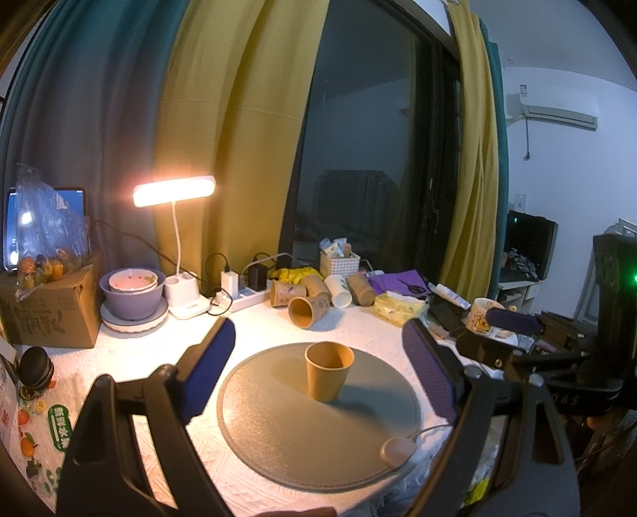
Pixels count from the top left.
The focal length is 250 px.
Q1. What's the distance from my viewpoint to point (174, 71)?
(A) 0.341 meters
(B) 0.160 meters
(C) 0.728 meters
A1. A

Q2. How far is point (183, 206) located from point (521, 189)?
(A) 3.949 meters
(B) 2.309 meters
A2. B

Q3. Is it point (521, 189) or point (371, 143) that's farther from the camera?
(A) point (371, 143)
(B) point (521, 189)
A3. B

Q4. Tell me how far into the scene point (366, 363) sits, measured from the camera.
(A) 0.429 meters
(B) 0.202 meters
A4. A

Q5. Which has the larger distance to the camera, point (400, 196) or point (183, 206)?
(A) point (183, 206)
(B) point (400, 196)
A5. B

